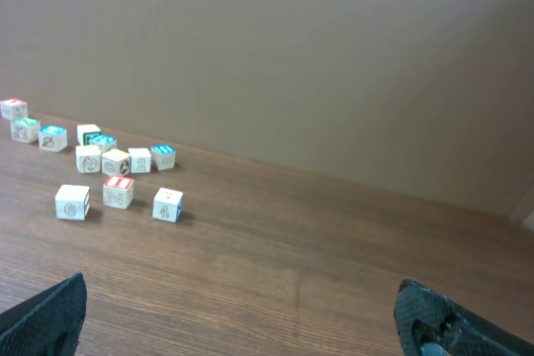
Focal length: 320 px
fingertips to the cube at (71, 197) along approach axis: 24.8 centimetres
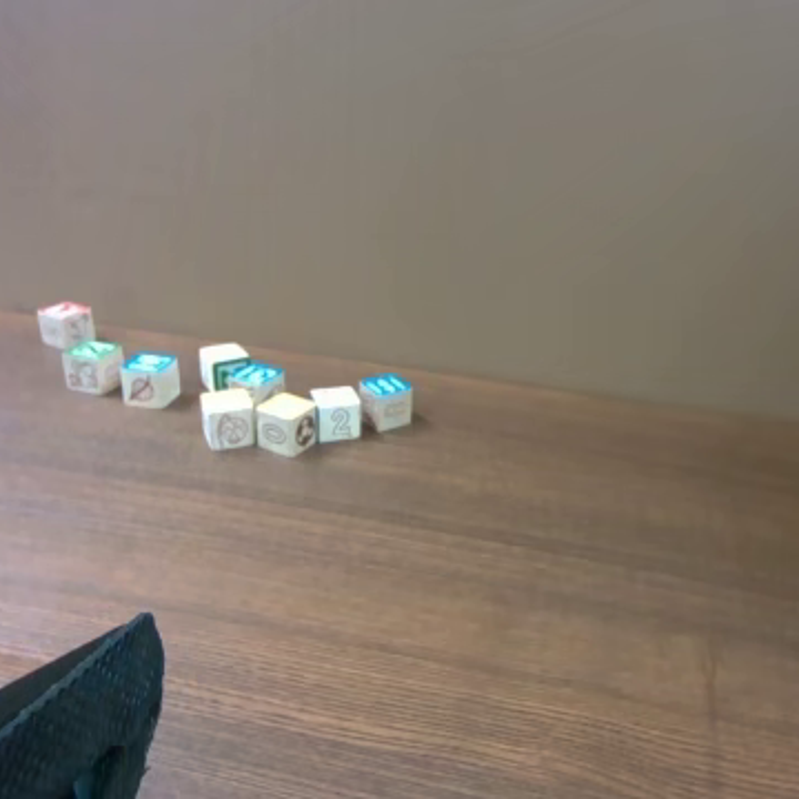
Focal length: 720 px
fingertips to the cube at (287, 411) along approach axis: 36.6 centimetres
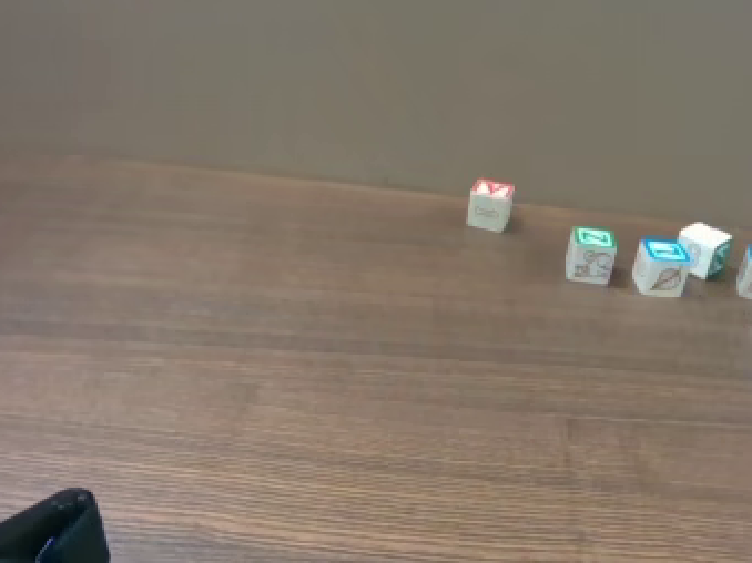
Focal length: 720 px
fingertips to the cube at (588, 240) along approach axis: 39.9 centimetres
